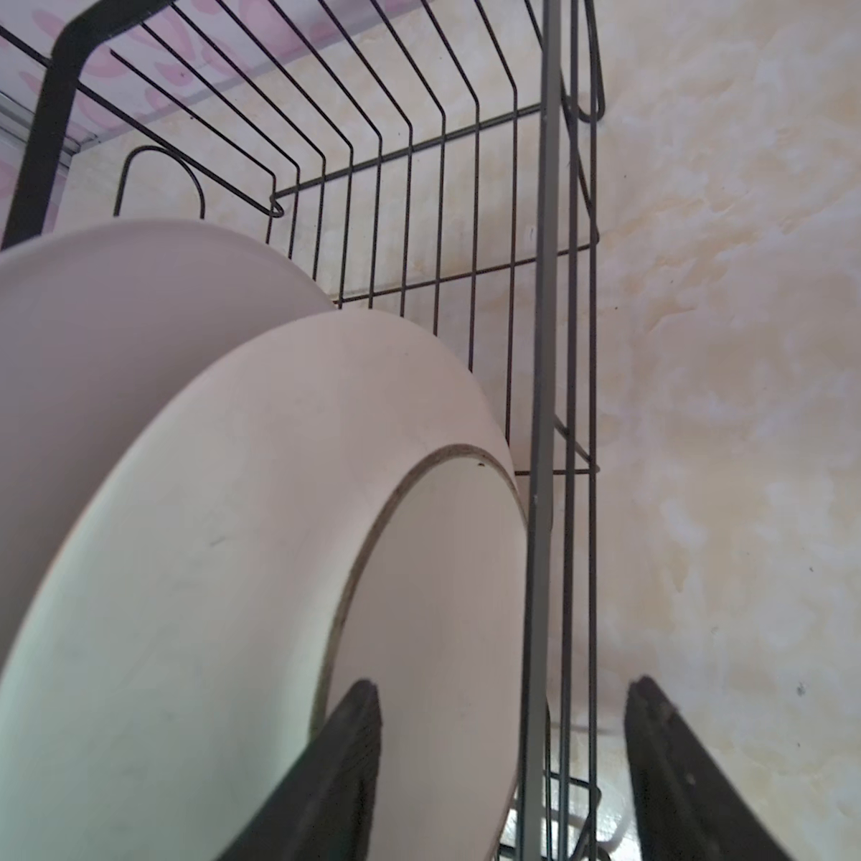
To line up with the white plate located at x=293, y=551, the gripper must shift left.
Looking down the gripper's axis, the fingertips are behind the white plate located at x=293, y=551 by 0.019m.
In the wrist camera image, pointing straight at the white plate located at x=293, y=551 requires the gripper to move up.
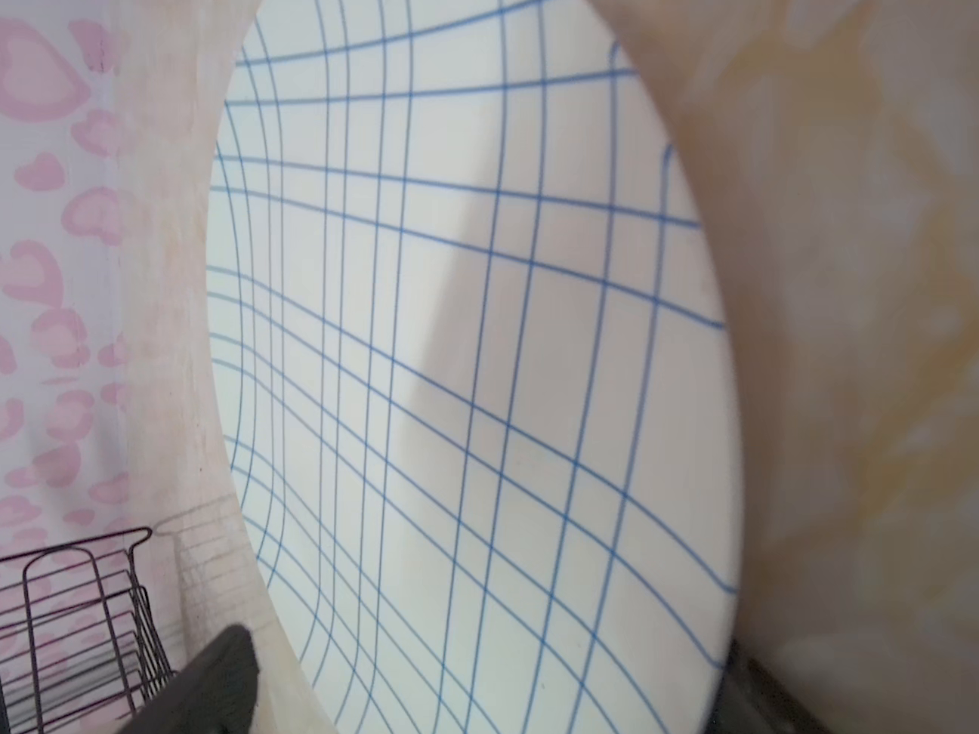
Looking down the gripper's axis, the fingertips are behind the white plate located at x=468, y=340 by 0.052m.
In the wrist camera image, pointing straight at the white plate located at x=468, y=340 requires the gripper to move up.
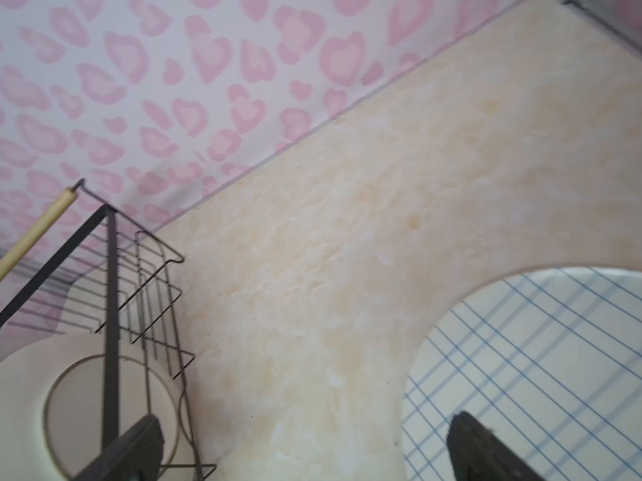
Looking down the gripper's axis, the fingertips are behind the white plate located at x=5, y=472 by 0.064m.
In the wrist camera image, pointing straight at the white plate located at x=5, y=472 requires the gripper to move down.
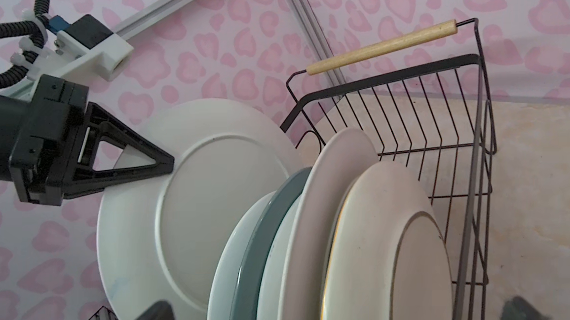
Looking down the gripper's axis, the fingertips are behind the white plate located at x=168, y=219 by 0.179m.
